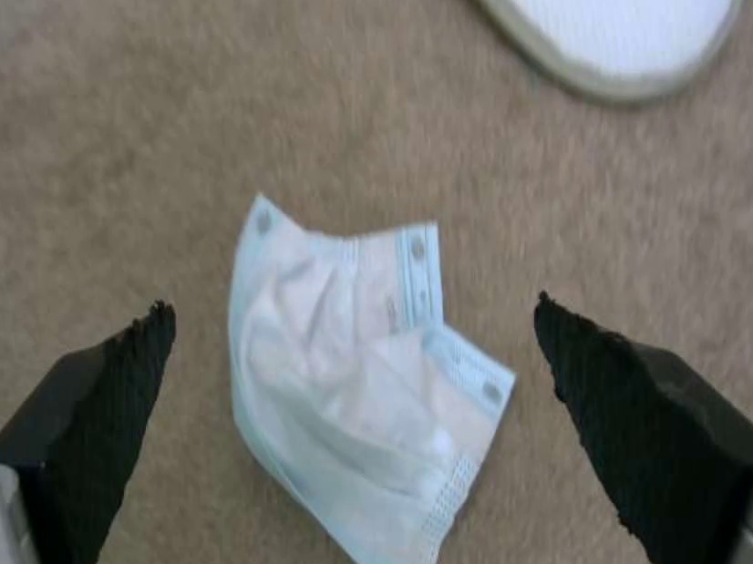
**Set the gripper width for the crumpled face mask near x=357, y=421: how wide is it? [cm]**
11.1 cm

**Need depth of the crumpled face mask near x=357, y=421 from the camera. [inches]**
7.0 in

